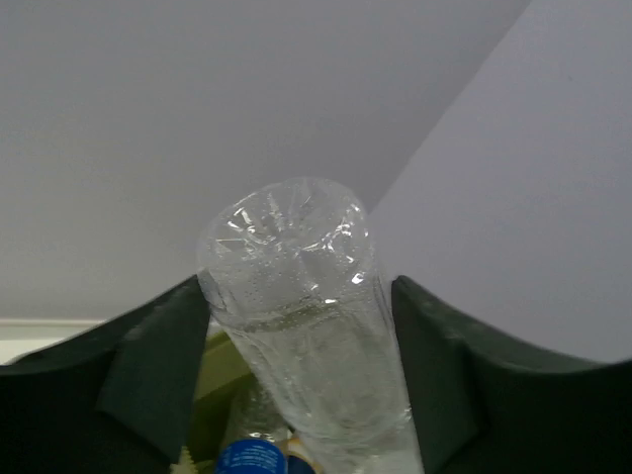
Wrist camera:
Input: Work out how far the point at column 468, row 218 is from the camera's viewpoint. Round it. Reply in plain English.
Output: 55cm from the camera.
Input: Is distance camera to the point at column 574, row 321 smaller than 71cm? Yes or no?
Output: Yes.
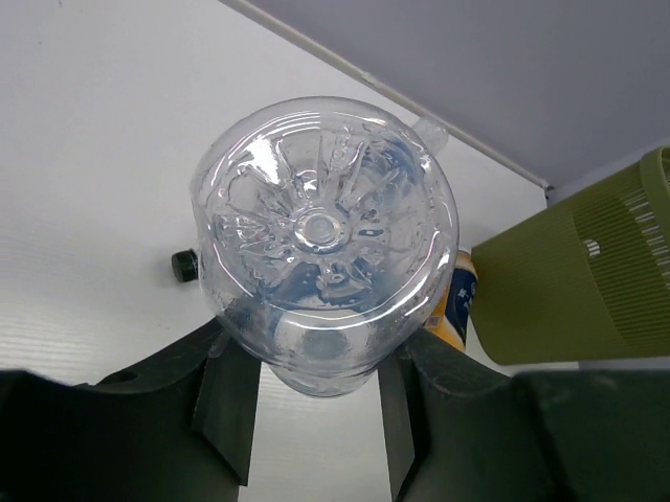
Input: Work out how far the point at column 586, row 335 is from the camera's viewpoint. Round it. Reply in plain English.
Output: 50cm from the camera.
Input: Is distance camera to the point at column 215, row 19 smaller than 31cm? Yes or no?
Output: No.
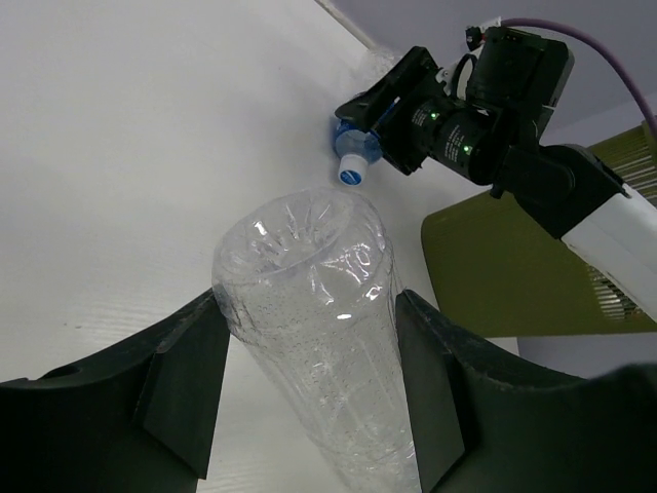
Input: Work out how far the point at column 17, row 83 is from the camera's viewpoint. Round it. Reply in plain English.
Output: 26cm from the camera.
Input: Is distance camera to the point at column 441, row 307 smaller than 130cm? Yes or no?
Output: Yes.
